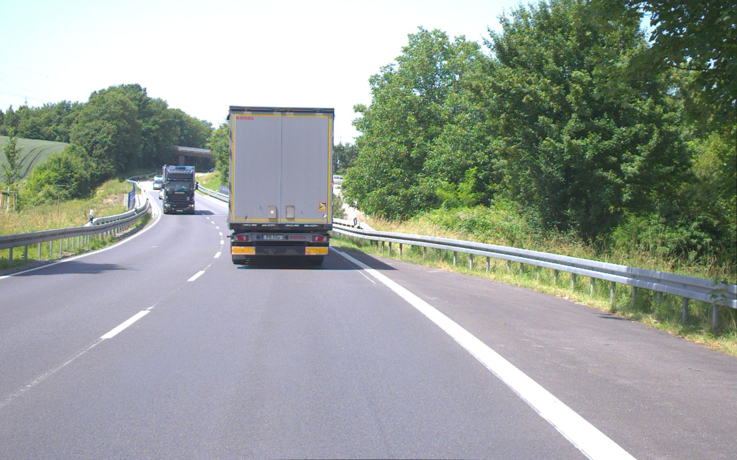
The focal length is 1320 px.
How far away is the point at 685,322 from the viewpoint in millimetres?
18366

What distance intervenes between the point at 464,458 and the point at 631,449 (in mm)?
1067

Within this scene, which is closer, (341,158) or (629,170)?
(341,158)

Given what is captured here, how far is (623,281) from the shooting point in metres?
23.6

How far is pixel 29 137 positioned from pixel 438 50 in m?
26.8

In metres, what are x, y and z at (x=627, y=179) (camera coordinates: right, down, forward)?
(7.13, -1.23, 35.83)

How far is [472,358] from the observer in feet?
41.1

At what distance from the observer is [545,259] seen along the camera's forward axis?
29716 mm

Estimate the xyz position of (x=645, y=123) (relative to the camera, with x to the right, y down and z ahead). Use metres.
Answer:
(7.56, -2.75, 35.62)

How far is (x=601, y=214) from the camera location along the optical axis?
3727 centimetres

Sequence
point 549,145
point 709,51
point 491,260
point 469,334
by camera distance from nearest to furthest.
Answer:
point 469,334, point 709,51, point 491,260, point 549,145

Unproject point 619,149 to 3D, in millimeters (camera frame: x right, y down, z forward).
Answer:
(6895, -2055, 35790)

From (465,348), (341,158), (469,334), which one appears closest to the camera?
(465,348)

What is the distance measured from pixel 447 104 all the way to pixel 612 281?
53231mm

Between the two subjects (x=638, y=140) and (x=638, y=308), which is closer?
(x=638, y=308)

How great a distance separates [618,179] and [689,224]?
10.2m

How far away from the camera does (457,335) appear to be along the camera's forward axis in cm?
1463

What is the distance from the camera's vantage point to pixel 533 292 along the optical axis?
77.7 feet

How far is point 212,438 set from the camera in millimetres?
8147

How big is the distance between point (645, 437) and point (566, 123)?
28.3 m

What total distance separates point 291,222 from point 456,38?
4562 centimetres

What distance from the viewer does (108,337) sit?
1400 centimetres

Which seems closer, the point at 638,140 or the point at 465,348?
the point at 465,348
